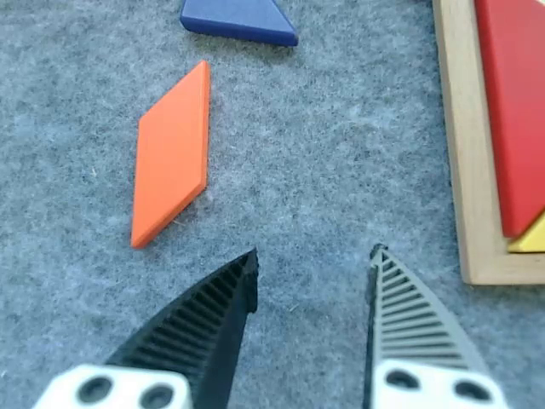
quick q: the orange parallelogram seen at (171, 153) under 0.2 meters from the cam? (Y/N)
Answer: Y
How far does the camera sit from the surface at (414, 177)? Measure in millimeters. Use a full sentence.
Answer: Seen from the camera, the surface at (414, 177) lies at a depth of 136 millimeters.
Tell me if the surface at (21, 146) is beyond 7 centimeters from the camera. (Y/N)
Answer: Y
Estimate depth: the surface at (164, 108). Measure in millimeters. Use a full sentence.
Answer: Relative to the camera, the surface at (164, 108) sits at a depth of 143 millimeters.
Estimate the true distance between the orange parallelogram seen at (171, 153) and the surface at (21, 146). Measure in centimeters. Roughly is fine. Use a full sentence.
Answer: The vector from the orange parallelogram seen at (171, 153) to the surface at (21, 146) has a length of 7 centimeters.
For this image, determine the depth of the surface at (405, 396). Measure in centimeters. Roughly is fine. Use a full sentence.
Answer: In this image, the depth of the surface at (405, 396) is roughly 7 centimeters.
